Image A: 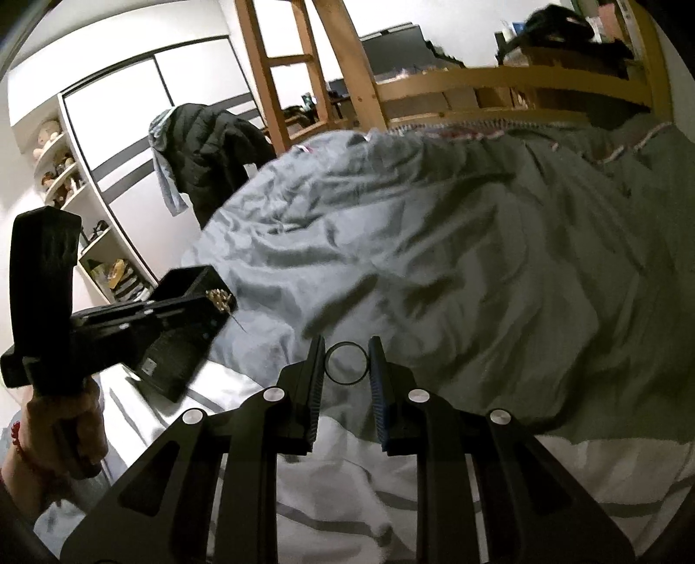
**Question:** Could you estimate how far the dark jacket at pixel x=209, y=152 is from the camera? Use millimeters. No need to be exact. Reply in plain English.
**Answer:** 1102 millimetres or so.

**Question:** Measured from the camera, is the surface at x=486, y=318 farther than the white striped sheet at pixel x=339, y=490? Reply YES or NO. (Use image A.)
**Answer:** YES

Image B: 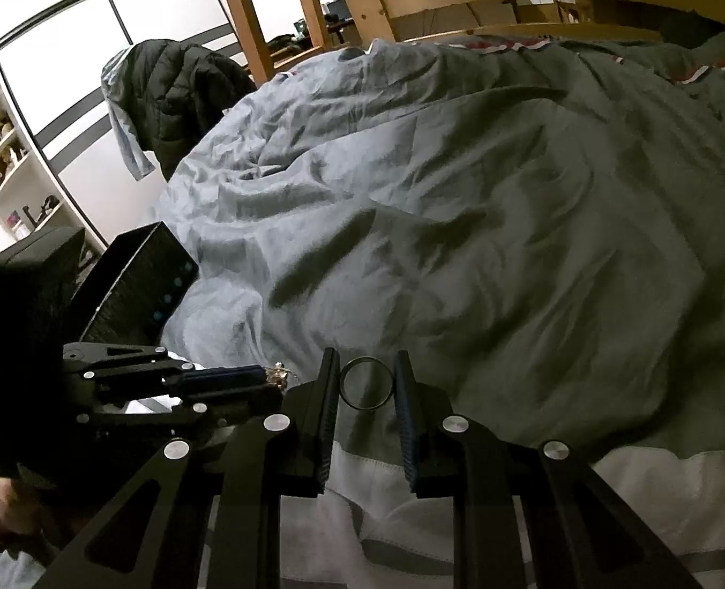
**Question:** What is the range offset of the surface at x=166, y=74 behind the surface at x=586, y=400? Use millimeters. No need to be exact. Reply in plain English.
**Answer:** 821 millimetres more distance.

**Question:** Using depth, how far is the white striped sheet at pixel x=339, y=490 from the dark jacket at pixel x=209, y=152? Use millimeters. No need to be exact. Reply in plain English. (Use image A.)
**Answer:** Close to 1419 millimetres.

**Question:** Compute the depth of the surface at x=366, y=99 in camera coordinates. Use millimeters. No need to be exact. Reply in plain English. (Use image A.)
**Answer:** Roughly 759 millimetres from the viewpoint.

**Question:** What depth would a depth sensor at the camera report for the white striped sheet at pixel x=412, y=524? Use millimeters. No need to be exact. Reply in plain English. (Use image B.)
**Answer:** Roughly 100 millimetres.

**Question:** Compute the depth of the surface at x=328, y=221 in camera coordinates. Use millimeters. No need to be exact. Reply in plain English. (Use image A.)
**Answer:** Roughly 353 millimetres from the viewpoint.

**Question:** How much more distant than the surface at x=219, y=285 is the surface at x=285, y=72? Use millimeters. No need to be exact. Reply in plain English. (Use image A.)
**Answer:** About 1556 millimetres.

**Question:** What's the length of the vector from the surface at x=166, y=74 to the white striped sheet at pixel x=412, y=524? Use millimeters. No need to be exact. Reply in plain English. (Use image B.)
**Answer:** Looks like 1501 millimetres.

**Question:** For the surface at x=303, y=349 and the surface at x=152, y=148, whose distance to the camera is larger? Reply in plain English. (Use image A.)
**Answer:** I'd go with the surface at x=152, y=148.

